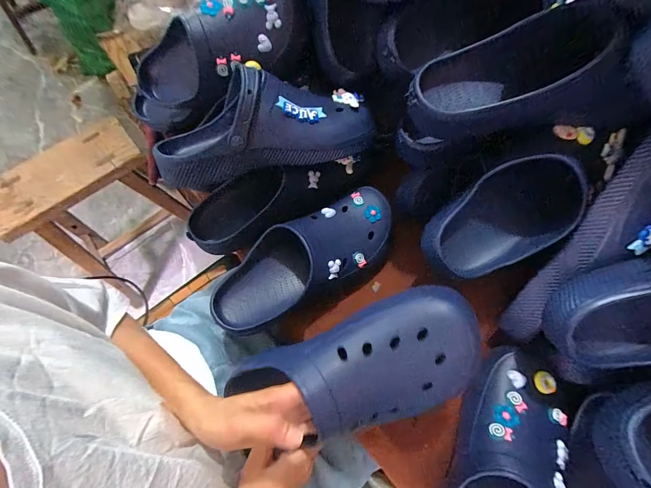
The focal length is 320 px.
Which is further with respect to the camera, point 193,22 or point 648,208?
point 193,22

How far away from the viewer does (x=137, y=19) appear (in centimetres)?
68.3

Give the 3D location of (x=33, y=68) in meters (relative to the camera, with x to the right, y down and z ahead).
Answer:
(-1.876, -1.127, 2.034)

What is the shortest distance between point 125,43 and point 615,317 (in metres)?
1.022

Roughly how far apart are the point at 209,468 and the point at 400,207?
40.4 centimetres

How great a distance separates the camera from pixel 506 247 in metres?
0.380

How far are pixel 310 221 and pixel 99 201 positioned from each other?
4.455ft

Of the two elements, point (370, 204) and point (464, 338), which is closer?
point (464, 338)

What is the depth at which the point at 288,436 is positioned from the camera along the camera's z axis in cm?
25.4

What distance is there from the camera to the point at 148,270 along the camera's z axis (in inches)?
48.87

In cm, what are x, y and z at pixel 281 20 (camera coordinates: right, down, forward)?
(-5.7, -29.3, 41.5)

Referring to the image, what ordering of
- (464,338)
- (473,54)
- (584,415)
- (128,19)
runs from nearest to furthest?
(464,338)
(473,54)
(584,415)
(128,19)

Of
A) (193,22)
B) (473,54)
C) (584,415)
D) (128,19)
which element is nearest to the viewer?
(473,54)

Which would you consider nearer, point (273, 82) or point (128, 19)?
point (273, 82)

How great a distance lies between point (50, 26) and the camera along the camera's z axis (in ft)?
6.433

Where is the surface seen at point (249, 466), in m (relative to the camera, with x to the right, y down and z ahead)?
(-0.083, 0.243, 0.345)

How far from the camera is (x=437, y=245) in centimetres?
38.5

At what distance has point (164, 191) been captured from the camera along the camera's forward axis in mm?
921

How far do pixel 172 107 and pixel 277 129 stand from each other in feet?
0.915

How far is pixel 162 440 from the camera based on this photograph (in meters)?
0.288

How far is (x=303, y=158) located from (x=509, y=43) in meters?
0.248

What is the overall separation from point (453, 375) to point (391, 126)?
32.2 cm

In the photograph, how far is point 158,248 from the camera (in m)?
1.288
